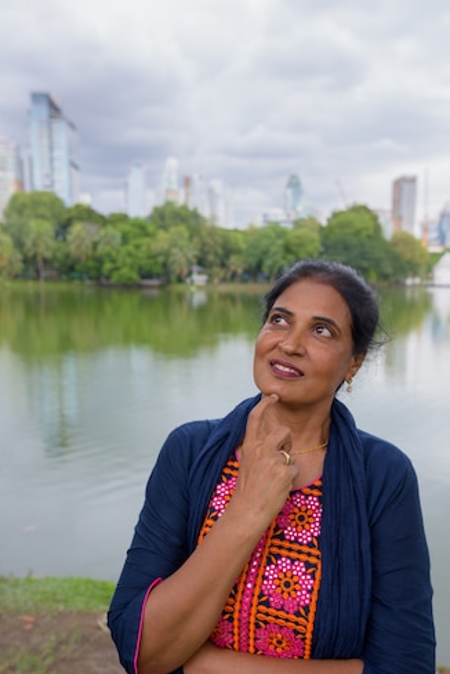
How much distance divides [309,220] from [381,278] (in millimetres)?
10584

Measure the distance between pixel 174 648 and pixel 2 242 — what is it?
161 ft

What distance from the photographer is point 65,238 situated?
6067 centimetres

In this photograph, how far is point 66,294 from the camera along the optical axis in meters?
44.0

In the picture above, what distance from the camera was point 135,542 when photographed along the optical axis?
1324mm

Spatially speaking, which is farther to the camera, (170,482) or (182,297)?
(182,297)

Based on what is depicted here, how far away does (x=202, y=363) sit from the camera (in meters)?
14.7

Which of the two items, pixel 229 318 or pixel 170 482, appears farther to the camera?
pixel 229 318

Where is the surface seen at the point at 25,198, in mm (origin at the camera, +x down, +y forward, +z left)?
(-14608, 64121, 21069)

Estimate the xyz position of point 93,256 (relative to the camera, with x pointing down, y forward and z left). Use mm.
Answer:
(-7170, 53773, 11752)

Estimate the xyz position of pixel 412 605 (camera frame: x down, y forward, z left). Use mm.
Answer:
(553, 1195, -386)

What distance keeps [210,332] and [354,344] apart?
20.3 metres

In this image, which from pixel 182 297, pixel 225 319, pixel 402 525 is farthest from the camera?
pixel 182 297

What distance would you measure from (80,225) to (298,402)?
54.3 meters

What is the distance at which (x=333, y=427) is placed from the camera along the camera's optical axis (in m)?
1.41

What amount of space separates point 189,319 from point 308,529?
24998 millimetres

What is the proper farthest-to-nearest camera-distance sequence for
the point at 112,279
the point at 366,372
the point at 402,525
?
the point at 112,279, the point at 366,372, the point at 402,525

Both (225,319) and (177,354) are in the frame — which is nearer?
(177,354)

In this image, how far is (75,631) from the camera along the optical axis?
3.26m

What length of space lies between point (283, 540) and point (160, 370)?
41.1 feet

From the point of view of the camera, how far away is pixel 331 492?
1290mm

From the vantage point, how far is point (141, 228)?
5738 cm

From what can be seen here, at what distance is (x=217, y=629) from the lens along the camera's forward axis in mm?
1244
